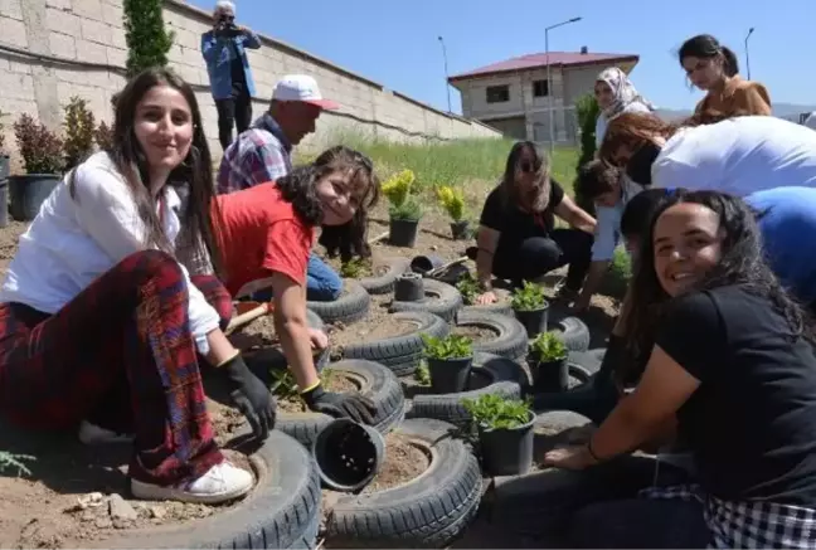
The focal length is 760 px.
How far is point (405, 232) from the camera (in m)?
7.119
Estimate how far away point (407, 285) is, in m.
4.906
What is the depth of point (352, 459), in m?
2.705
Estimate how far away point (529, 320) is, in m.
4.707
